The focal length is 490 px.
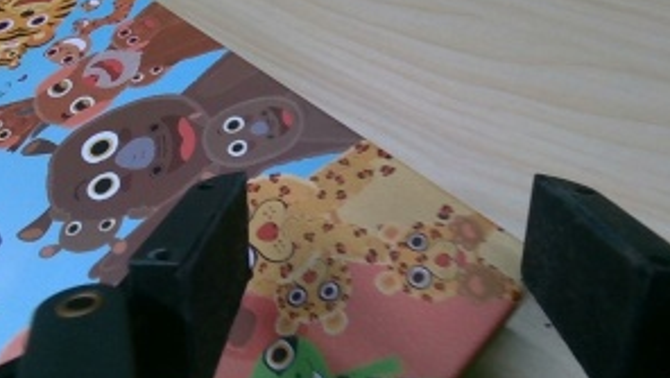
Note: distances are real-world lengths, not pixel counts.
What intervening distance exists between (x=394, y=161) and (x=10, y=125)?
147 millimetres

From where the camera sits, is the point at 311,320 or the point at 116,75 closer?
the point at 311,320

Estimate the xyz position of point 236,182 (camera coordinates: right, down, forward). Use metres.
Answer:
(-0.019, -0.001, 0.093)

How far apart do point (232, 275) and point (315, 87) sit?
118 mm

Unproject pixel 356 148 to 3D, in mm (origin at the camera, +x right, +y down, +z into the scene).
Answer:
(7, -12, 149)

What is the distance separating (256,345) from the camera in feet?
0.335

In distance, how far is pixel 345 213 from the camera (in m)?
0.128

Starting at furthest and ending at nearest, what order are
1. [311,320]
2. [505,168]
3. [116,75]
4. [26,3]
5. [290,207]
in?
[26,3] > [116,75] > [505,168] > [290,207] > [311,320]

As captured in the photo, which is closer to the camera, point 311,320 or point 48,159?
point 311,320

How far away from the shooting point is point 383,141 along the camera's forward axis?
0.171m

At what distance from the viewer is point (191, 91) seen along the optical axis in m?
0.180

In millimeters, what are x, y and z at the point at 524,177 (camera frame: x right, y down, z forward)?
(59, -4, 154)

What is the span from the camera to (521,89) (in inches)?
6.82

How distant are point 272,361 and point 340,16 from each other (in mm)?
158

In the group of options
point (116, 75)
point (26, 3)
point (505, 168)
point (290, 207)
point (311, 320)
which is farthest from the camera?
point (26, 3)

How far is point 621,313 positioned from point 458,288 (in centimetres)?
3.6

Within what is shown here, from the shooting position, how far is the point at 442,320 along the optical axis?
0.321 ft

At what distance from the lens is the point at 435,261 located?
109 millimetres

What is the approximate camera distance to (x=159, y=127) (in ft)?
0.567

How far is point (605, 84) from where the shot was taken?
0.168 meters

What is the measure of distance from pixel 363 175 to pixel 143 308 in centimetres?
8.1

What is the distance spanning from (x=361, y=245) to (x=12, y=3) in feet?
0.723

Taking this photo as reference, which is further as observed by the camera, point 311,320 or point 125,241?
point 125,241
